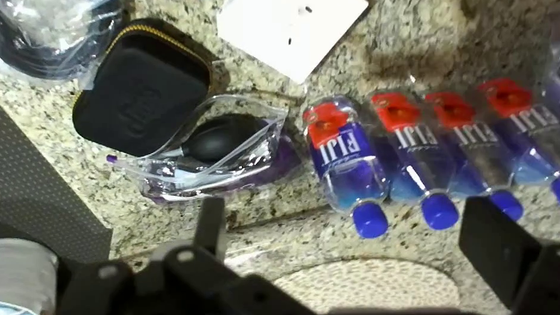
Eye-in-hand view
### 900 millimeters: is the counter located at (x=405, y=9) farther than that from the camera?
Nope.

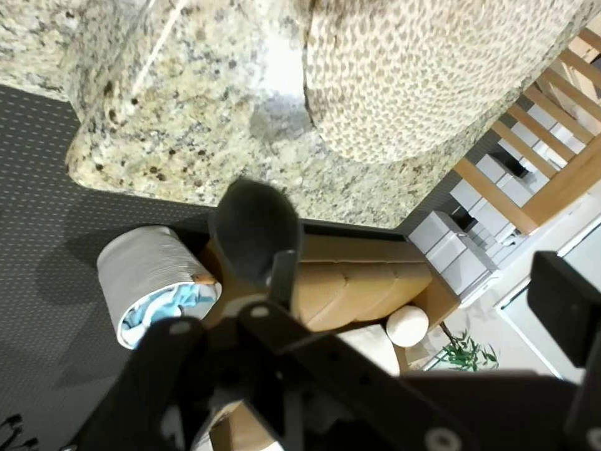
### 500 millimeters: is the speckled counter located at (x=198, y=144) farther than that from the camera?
Nope.

